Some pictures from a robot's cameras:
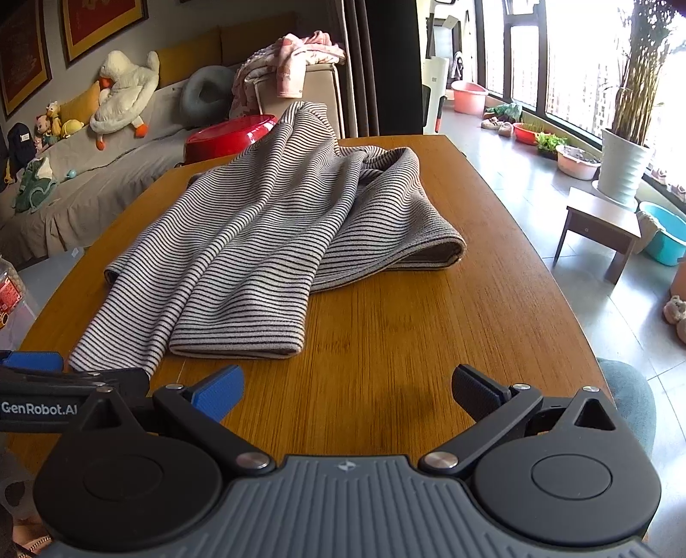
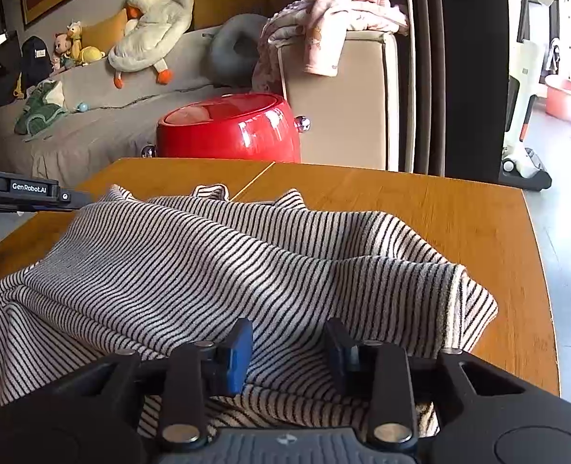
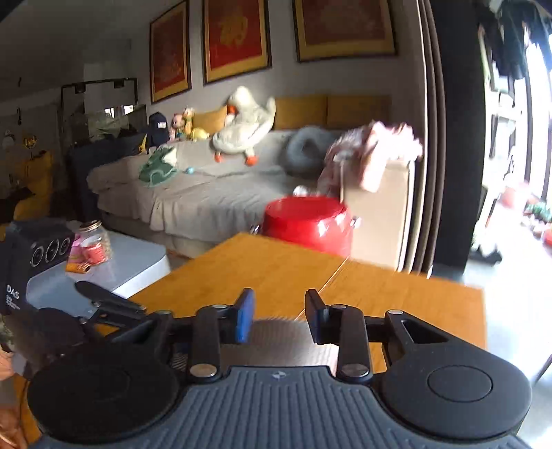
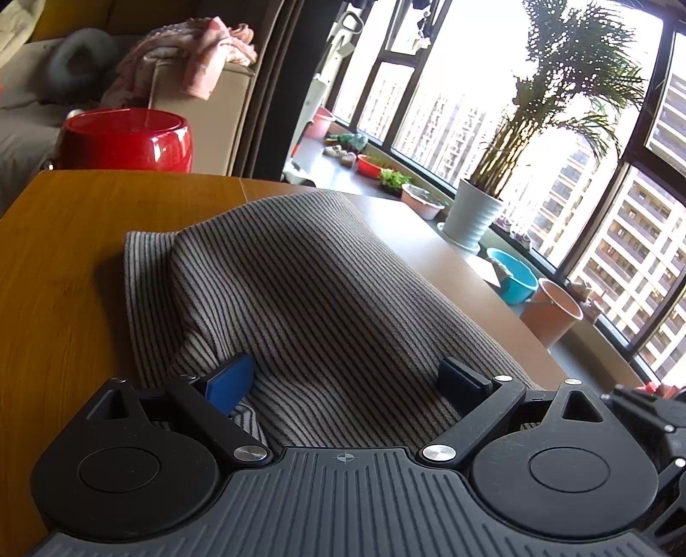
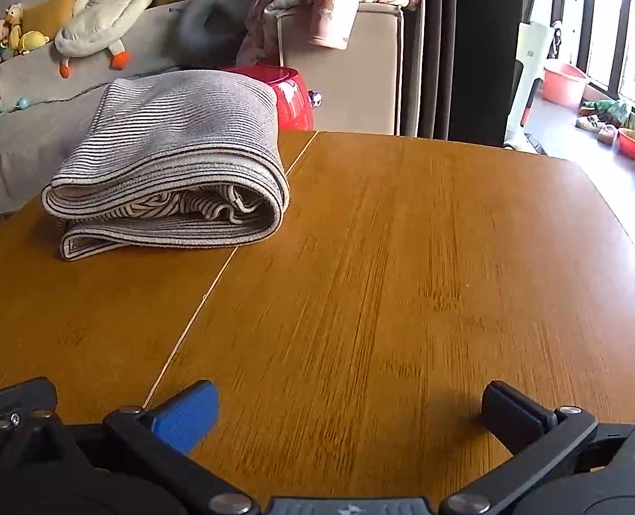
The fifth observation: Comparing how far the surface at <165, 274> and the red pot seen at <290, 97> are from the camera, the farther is the red pot seen at <290, 97>.
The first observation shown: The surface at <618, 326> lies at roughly 793 millimetres from the camera.
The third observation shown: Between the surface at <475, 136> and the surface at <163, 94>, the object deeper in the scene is the surface at <163, 94>.
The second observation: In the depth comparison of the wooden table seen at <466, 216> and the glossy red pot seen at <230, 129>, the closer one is the wooden table.
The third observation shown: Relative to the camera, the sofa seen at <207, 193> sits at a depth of 1318 millimetres.
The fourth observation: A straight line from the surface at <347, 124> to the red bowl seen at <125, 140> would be 3588 millimetres long.
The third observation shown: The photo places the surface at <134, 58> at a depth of 2307 millimetres.
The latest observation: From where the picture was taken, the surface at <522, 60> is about 1350 millimetres away.
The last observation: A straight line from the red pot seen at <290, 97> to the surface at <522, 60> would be 1312 millimetres long.
